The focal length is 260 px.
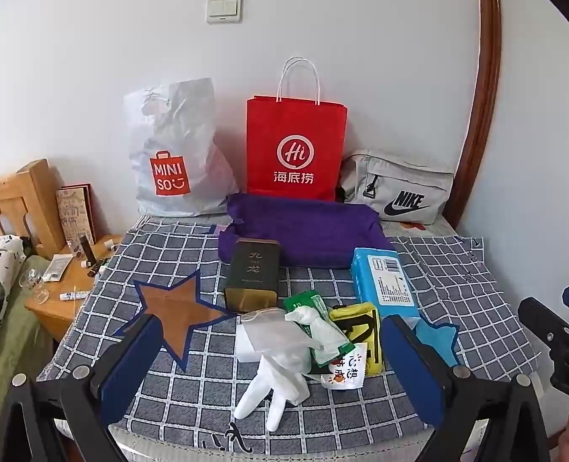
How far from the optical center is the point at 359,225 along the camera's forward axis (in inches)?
24.46

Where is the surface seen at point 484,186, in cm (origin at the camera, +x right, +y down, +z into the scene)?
(66.6, -15.6, 66.5)

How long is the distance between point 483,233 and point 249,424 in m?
0.854

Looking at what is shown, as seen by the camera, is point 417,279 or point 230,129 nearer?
point 417,279

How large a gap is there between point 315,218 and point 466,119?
642mm

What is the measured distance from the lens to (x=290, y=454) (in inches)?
8.61

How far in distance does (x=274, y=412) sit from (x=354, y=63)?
761mm

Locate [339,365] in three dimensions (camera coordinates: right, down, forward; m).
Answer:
(0.073, 0.173, 0.299)

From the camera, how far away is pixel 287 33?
1.693 feet

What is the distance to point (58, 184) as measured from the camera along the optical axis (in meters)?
0.660

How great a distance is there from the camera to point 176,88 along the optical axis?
1.302 ft

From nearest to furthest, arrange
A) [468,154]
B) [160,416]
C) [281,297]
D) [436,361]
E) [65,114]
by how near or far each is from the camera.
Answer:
1. [436,361]
2. [160,416]
3. [281,297]
4. [65,114]
5. [468,154]

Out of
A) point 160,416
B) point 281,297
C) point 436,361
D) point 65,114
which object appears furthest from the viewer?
point 65,114

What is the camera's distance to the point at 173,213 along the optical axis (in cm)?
58.1

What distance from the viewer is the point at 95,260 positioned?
0.661 metres

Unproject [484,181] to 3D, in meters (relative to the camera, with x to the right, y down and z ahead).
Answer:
(0.667, -0.172, 0.664)

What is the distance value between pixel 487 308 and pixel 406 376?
0.544m

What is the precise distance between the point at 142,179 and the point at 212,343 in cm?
40.8

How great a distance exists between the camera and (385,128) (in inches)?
26.68

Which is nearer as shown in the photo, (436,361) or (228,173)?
(436,361)

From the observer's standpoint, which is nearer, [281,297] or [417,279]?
[281,297]

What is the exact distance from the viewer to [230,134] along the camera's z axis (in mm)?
660

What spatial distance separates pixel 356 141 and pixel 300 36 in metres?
0.338
